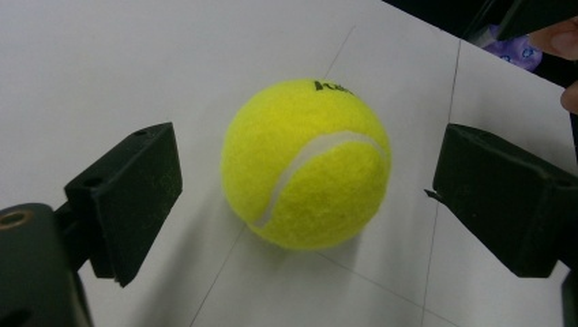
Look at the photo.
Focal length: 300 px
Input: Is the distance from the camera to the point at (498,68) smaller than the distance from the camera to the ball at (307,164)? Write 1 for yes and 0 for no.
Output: 0
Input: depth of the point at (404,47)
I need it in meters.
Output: The point at (404,47) sits about 0.250 m away.
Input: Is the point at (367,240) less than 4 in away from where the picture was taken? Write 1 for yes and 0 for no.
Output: 0
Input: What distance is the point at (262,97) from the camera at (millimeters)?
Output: Maybe 103 mm.
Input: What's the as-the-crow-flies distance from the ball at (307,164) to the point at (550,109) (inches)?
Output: Just about 11.1 in.
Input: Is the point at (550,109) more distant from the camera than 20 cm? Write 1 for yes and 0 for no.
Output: 1
